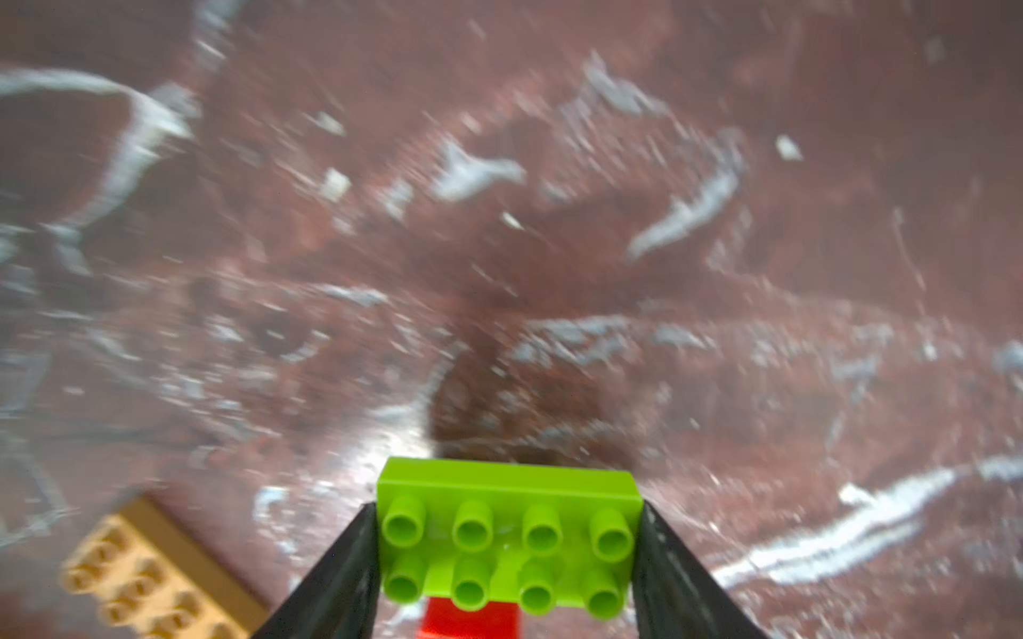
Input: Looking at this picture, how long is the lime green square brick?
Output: 2.3 inches
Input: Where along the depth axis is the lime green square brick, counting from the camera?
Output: 3.2 inches
